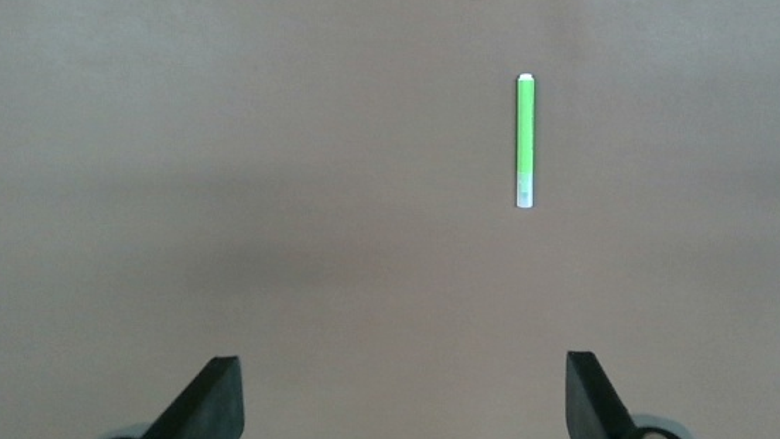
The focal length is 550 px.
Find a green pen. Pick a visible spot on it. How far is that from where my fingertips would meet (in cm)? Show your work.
Where the fingertips would meet: at (406, 363), depth ≈ 16.4 cm
Green pen: at (526, 81), depth ≈ 53.4 cm
Ahead = object depth − fingertip depth = 53.4 − 16.4 = 37.0 cm
Right of the fingertips ≈ 9.3 cm
Down from the fingertips ≈ -13.6 cm
Total distance = √(ahead² + right² + down²) = √(37.0² + 9.3² + (-13.6)²) = 40.5 cm
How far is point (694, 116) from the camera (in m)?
0.543
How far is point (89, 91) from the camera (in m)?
0.547
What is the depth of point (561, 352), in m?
0.578
